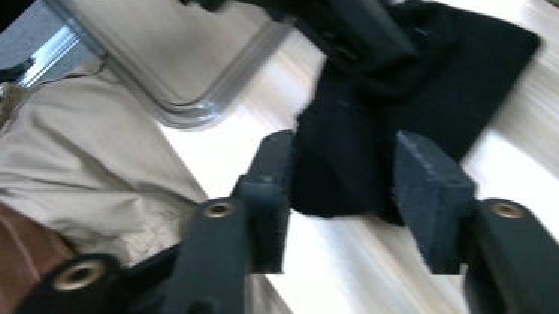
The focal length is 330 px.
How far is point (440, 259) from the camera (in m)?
0.075
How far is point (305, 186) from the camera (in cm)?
13.4
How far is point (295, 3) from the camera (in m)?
0.094
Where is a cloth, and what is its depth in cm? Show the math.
Position in the image: (434, 96)
Edges: (321, 216), (464, 11)
Apparent span = √((464 - 321)² + (216 - 11)²) = 250 px
Actual span ≈ 10.1 cm
Depth = focal length · actual span / apparent span = 330 · 10.1 / 250 = 13.3 cm
